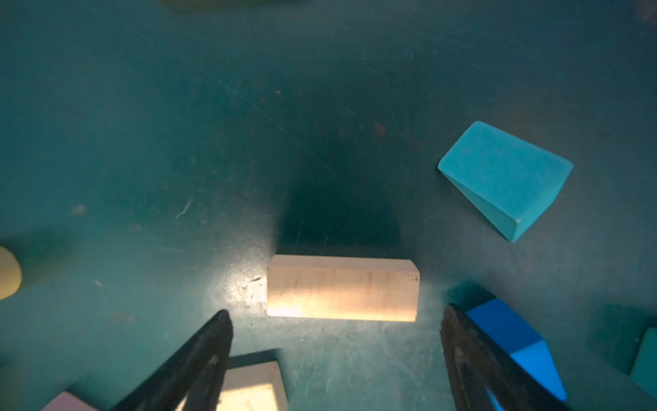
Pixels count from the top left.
Question: To close up the packing gap between the gripper and the teal wooden cube at pixel (x=510, y=176), which direction should the teal wooden cube at pixel (x=510, y=176) be pushed, as seen from the camera, left or right?
Answer: left

Question: Going to the blue cube at pixel (x=493, y=315) and then back again, does the gripper move leftward first, in the camera's view?
Answer: no

Question: For the blue cube at pixel (x=493, y=315) to come late in a sideways sweep across the picture, which side should the sweep start on, left or right?
Answer: left

